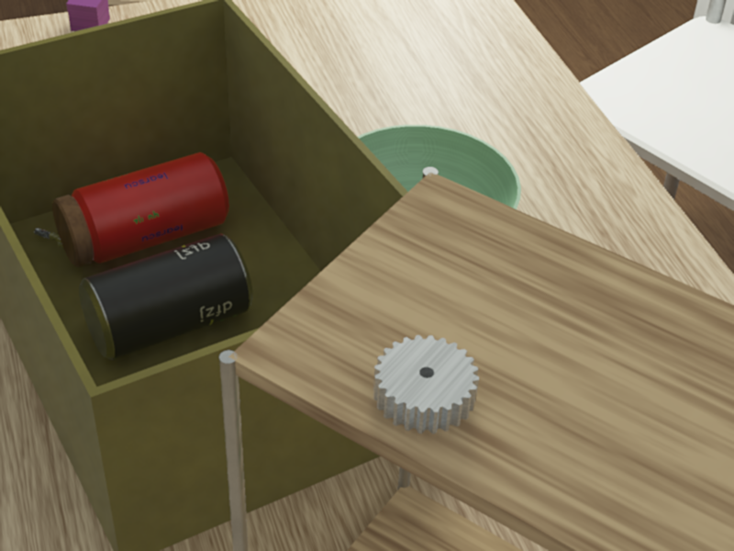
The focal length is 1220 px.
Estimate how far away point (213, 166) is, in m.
1.031
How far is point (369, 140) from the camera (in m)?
1.103
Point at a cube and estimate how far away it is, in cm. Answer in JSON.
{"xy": [87, 14], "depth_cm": 128.8}
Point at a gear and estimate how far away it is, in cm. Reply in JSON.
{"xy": [426, 384], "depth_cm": 54.0}
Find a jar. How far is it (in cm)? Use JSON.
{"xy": [140, 209], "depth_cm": 100.0}
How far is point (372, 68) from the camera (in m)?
1.272
